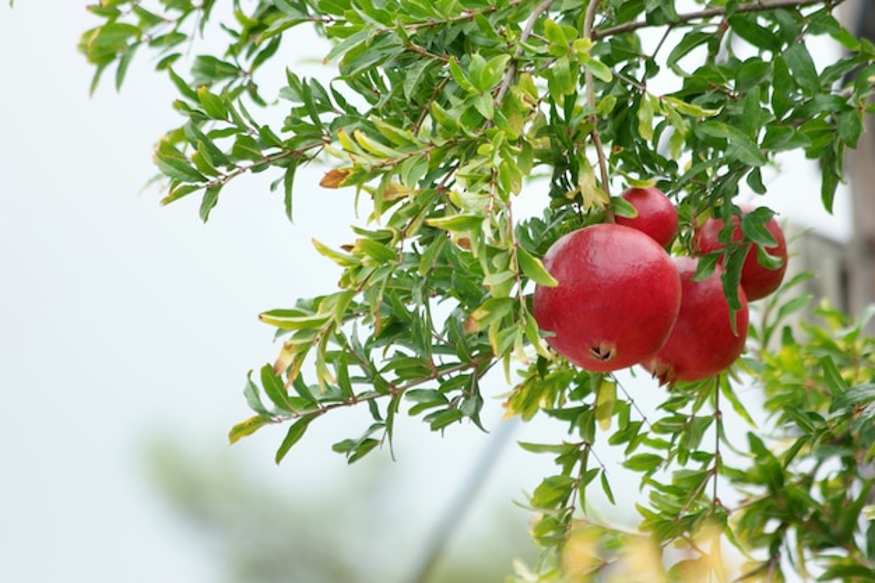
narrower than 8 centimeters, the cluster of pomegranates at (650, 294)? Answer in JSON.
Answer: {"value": false}
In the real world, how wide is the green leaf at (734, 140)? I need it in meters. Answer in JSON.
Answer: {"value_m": 0.017}
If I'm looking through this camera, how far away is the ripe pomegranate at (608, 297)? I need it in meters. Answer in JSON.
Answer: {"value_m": 1.108}
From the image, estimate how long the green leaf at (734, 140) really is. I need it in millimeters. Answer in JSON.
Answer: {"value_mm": 50}
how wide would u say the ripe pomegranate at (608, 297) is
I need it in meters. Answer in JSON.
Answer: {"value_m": 0.087}
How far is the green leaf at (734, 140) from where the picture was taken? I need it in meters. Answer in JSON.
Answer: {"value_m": 1.209}
